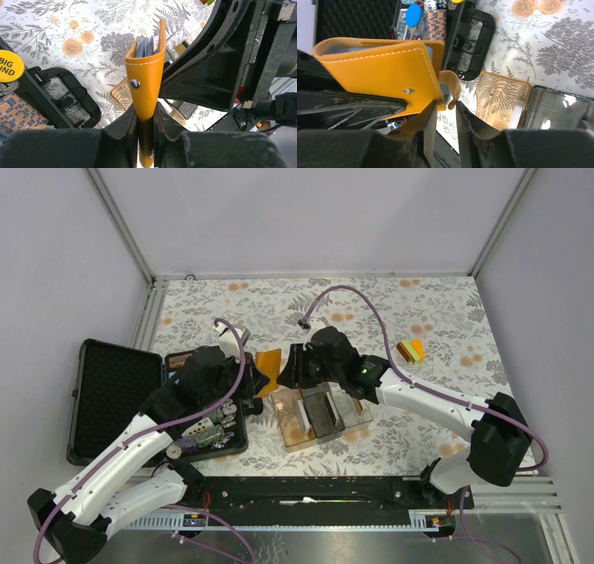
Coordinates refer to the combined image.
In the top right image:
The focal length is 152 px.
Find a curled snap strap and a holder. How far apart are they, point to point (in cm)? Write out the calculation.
Curled snap strap: pixel (453, 87), depth ≈ 14.2 cm
Holder: pixel (381, 68), depth ≈ 9.5 cm
Gap across the image ≈ 5.0 cm
Depth gap = 14.2 − 9.5 = 4.7 cm
Distance = √(gap across the image² + depth gap²) = √(5.0² + 4.7²) = 6.9 cm
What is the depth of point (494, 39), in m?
0.303
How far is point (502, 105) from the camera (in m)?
0.297
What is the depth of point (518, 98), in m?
0.278
